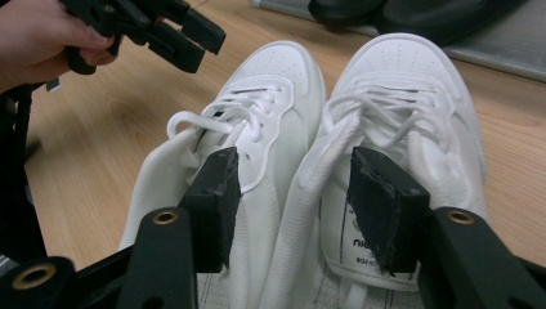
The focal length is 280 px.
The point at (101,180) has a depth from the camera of 286 mm.
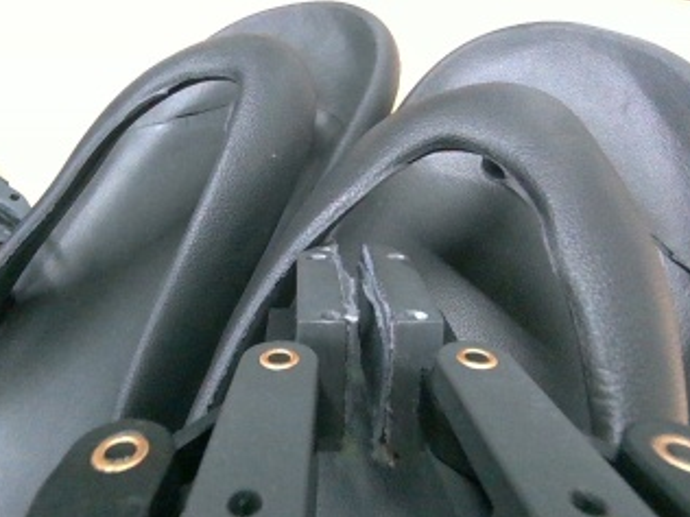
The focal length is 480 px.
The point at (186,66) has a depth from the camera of 135 mm.
